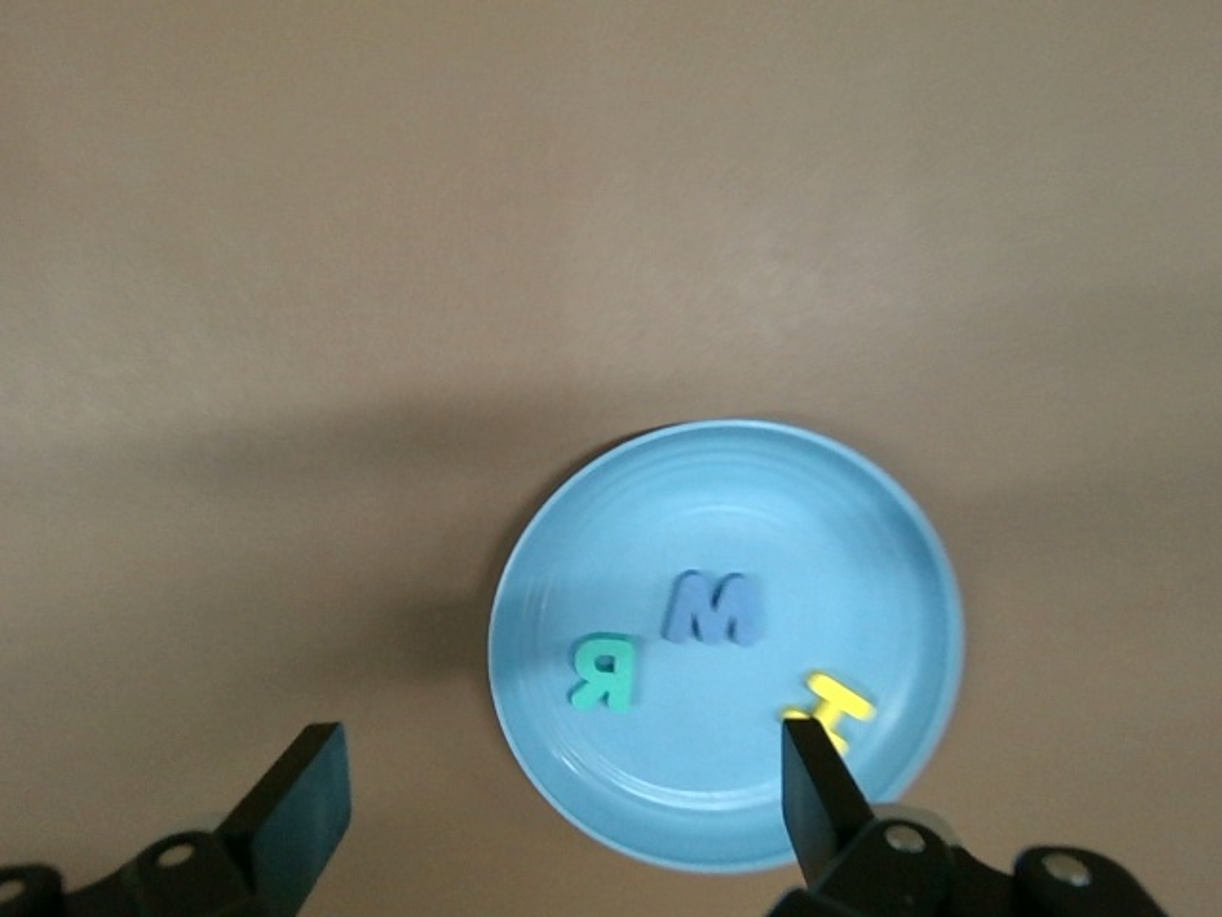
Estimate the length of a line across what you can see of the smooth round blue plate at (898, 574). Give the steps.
Actual span ≈ 19.8 cm
Edges: (518, 759), (928, 525)
Apparent span = sqrt((928 - 518)^2 + (759 - 525)^2) = 472 px
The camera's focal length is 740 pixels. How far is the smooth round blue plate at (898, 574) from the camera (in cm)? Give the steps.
Distance from the camera = focal length * actual span / apparent span = 740 * 19.8 / 472 = 31.0 cm
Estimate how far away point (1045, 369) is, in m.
0.320
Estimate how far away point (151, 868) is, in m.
0.100
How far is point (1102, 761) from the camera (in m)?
0.343
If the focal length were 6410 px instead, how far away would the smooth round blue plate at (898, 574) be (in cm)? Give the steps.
Distance from the camera = focal length * actual span / apparent span = 6410 * 19.8 / 472 = 268.9 cm
